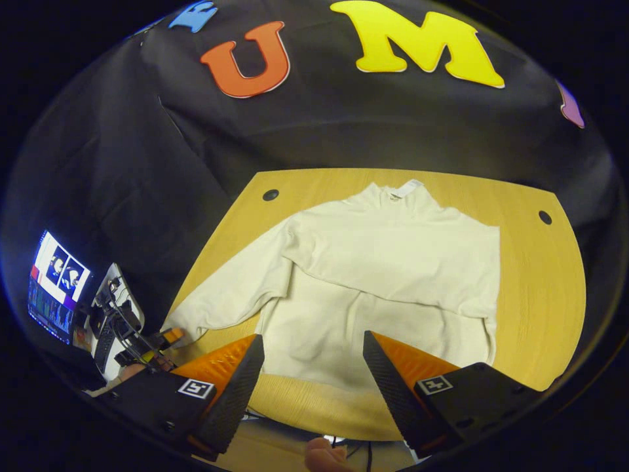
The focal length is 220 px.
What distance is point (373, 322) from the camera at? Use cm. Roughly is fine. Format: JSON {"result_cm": 33}
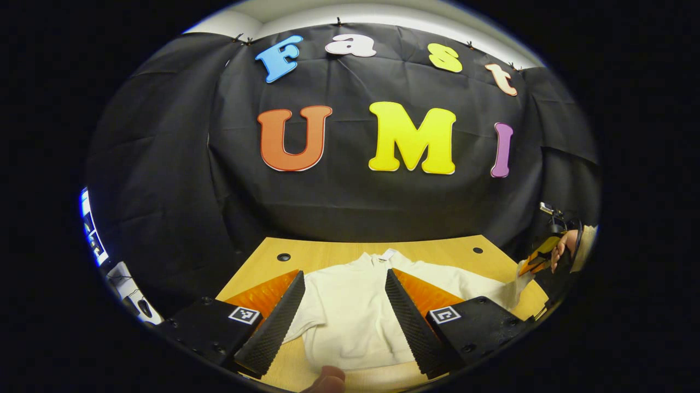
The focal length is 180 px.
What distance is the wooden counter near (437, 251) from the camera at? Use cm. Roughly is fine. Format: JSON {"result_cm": 62}
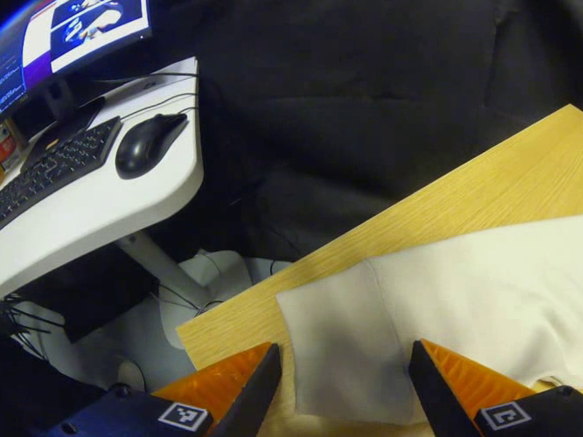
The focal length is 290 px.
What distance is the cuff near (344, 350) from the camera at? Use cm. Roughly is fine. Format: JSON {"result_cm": 14}
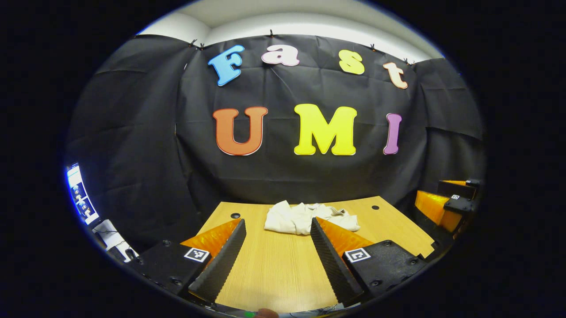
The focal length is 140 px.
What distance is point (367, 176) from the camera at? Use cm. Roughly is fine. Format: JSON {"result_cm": 76}
